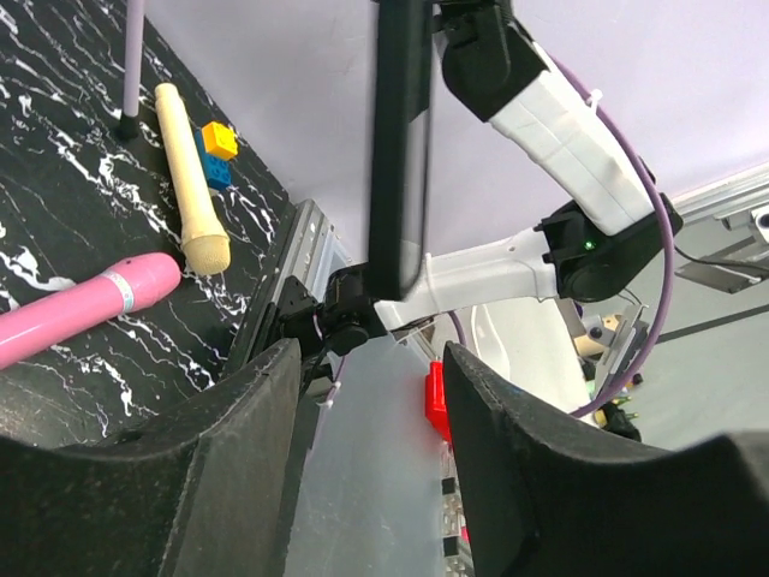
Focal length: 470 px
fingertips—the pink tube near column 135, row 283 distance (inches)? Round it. 12 in.
